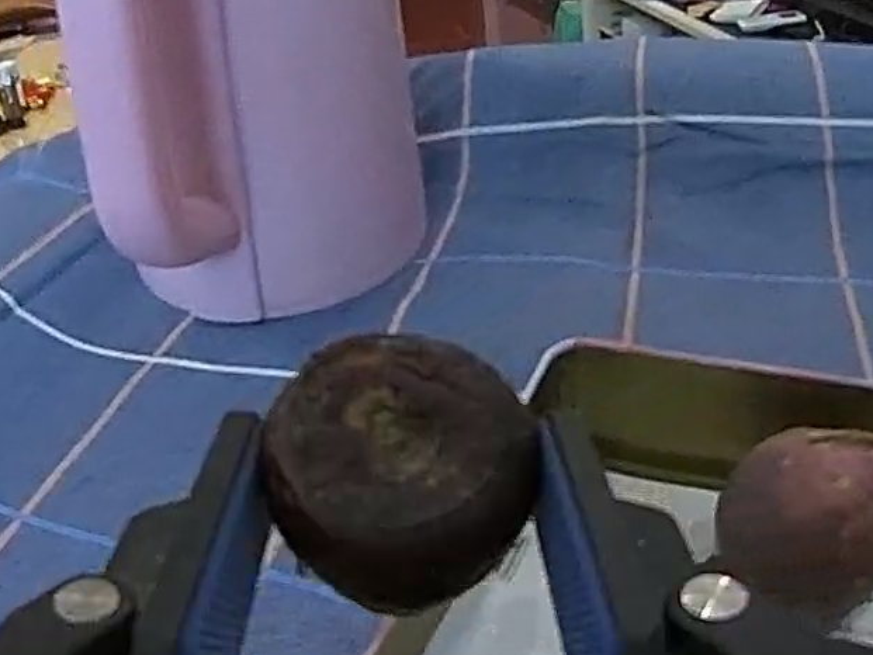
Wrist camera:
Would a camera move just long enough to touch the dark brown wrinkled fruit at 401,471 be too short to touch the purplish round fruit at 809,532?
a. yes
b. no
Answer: a
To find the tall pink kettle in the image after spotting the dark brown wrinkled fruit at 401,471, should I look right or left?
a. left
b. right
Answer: a
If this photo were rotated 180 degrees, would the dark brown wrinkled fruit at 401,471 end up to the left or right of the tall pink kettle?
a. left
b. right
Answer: a
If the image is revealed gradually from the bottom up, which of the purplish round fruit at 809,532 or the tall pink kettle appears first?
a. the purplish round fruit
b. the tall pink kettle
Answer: a
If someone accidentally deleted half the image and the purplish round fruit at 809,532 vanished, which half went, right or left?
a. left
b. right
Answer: b
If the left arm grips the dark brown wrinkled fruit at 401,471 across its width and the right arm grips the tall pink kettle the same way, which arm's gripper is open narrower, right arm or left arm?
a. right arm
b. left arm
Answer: b
